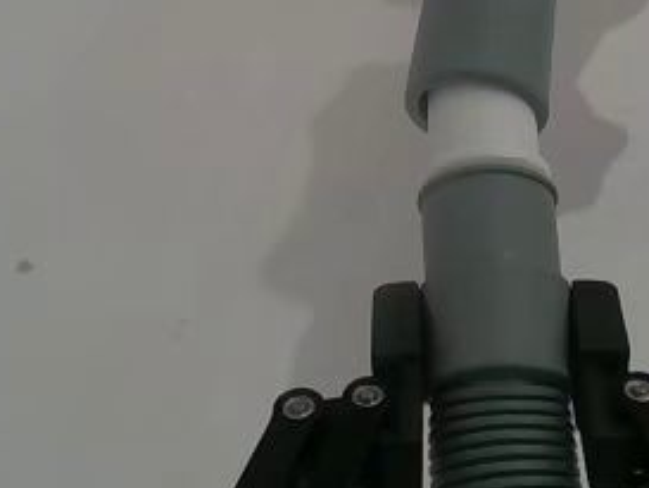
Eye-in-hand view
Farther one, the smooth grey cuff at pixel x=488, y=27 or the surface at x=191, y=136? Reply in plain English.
Of the smooth grey cuff at pixel x=488, y=27 and the surface at x=191, y=136, the more distant from the viewpoint is the surface at x=191, y=136.
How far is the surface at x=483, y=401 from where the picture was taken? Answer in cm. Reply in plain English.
The camera's distance to the surface at x=483, y=401 comes out to 14.5 cm.
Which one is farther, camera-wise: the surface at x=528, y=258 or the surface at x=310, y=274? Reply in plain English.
For the surface at x=528, y=258 versus the surface at x=310, y=274, the deeper object is the surface at x=310, y=274.
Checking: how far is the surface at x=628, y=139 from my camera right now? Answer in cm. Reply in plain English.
The camera is separated from the surface at x=628, y=139 by 28.9 cm.
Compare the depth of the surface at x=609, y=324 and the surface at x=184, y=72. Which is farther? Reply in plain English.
When the surface at x=609, y=324 and the surface at x=184, y=72 are compared by camera distance, the farther is the surface at x=184, y=72.
